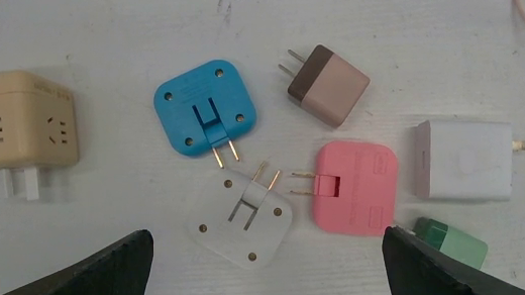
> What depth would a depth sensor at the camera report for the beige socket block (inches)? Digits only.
9.3
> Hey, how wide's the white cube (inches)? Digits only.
2.4
